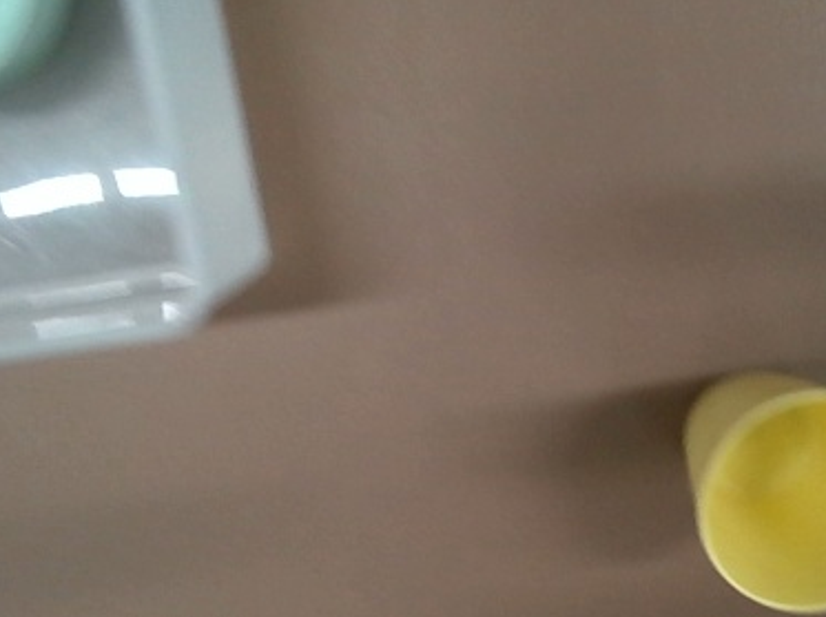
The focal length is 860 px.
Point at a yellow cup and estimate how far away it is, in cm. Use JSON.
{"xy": [811, 480], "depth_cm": 34.8}
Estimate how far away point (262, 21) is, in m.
0.334
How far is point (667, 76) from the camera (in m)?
0.336
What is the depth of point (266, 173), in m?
0.344
